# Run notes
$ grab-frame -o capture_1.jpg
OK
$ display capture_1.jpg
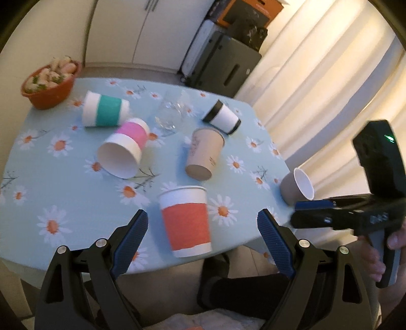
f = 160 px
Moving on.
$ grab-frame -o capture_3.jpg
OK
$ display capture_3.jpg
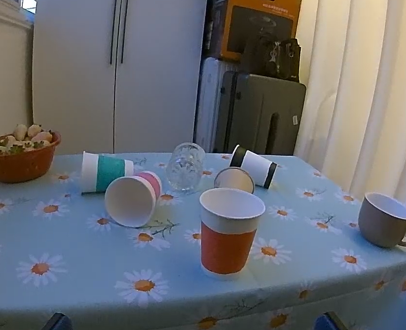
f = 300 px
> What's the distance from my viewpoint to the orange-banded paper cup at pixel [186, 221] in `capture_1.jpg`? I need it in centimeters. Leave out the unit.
19.0
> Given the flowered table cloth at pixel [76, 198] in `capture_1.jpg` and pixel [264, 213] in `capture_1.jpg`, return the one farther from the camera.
flowered table cloth at pixel [76, 198] in `capture_1.jpg`
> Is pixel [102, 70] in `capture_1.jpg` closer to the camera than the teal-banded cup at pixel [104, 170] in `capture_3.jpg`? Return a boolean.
False
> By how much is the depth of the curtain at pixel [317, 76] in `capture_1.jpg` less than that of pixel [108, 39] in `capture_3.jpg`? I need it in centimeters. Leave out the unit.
94.4
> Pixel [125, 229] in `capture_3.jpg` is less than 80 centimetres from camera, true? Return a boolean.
True
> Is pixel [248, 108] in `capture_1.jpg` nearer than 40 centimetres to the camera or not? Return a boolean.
False
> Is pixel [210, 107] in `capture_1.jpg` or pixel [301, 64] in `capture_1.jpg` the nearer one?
pixel [210, 107] in `capture_1.jpg`
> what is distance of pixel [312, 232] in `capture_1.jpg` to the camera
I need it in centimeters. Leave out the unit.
68.8
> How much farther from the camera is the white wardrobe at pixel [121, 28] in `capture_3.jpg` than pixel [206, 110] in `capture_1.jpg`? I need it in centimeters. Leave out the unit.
113.2
